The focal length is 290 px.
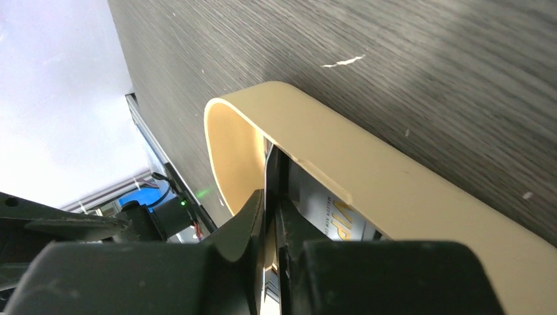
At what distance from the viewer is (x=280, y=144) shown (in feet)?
0.366

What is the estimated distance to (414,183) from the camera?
0.100m

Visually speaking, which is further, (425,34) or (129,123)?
(129,123)

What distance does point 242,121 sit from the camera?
0.586ft

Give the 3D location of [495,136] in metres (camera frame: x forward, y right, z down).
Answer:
(0.090, 0.071, -0.008)

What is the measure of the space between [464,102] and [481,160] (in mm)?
21

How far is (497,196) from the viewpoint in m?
0.097

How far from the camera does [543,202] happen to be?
87 mm

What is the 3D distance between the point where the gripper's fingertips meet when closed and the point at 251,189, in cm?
6.5

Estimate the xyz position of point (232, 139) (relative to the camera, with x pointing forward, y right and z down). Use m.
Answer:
(0.188, -0.028, -0.014)

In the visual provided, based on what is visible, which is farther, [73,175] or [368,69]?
[73,175]

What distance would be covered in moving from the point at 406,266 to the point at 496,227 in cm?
7.9

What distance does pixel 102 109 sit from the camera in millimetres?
625

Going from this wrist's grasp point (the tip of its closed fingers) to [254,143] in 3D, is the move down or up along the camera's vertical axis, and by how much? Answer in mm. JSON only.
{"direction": "up", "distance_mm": 30}

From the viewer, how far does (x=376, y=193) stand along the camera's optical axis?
9.5 centimetres

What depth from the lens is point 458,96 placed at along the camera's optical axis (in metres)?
0.094

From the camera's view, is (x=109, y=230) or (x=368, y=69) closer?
(x=368, y=69)

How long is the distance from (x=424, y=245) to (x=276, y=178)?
9.9 cm

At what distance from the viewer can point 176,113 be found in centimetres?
37.7

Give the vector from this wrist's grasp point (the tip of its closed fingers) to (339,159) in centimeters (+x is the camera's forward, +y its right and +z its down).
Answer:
(-4.3, 2.7, -1.8)

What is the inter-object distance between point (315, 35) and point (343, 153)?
6.0 cm

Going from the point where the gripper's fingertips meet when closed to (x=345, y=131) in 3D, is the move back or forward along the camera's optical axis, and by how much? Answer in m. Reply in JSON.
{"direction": "back", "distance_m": 0.028}

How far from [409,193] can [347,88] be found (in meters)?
0.057

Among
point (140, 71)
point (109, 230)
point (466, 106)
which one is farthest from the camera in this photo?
point (140, 71)

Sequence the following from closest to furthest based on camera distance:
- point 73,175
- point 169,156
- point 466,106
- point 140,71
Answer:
1. point 466,106
2. point 140,71
3. point 169,156
4. point 73,175

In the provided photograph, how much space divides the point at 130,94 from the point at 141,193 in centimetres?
26.9

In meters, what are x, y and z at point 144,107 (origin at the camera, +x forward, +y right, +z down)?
(0.537, -0.248, -0.101)
